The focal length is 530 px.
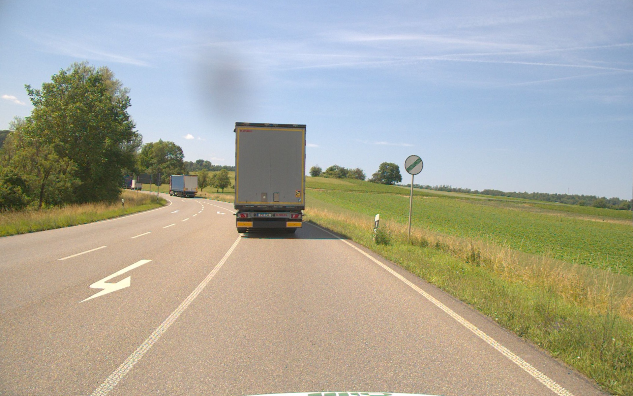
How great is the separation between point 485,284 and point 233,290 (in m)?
4.32

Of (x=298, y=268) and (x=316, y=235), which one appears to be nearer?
(x=298, y=268)

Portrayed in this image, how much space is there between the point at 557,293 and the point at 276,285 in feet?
14.8

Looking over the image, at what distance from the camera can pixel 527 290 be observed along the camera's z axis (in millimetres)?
9120

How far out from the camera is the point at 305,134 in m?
21.0

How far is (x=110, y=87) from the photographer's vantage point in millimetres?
63981

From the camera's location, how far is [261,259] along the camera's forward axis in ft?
42.1

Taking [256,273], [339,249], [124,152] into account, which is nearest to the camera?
[256,273]

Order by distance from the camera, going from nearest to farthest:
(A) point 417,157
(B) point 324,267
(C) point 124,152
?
(B) point 324,267 → (A) point 417,157 → (C) point 124,152

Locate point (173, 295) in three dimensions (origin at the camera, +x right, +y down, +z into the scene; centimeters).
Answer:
(-227, 147, 817)

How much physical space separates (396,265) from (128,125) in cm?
5201

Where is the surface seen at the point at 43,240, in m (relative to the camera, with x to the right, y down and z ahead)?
(-8.92, 1.38, 17.07)

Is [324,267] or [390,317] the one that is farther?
[324,267]

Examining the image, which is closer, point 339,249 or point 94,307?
point 94,307

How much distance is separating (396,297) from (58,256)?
8.61 m

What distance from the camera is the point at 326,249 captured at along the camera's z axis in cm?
1560

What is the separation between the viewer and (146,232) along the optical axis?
21017 mm

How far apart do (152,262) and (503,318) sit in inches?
314

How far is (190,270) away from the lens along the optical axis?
1088cm

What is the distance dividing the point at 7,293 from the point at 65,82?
48346 mm

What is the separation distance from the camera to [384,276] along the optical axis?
10.4 metres

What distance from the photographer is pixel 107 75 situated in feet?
222

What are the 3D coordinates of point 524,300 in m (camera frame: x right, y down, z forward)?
(2.99, 1.48, 7.84)
